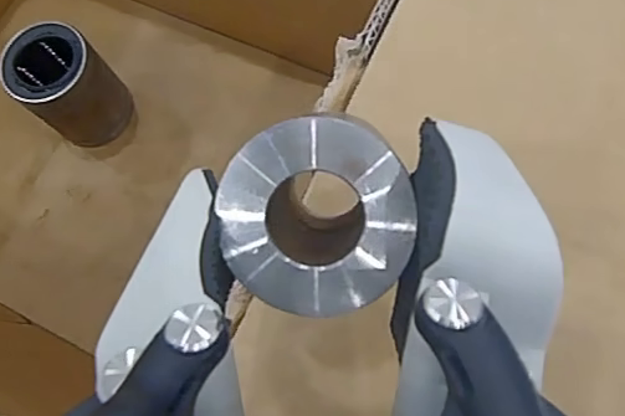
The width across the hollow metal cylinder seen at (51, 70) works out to 47 millimeters.
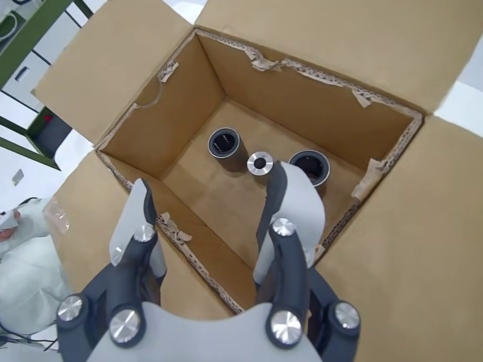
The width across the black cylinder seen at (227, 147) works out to 46 millimeters.
